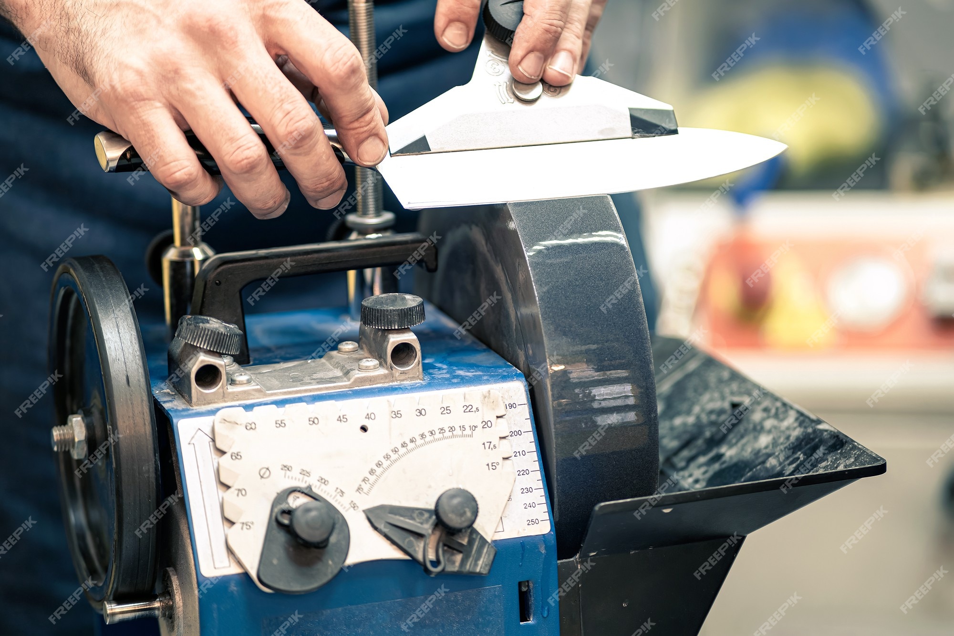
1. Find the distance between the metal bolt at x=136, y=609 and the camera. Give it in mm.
~697 millimetres
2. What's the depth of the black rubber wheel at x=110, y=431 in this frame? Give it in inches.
~26.2 inches
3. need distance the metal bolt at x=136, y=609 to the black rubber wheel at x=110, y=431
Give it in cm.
~9.7 centimetres
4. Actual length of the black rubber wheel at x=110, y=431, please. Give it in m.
~0.170 metres
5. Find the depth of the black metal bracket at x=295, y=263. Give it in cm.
~76.1 centimetres
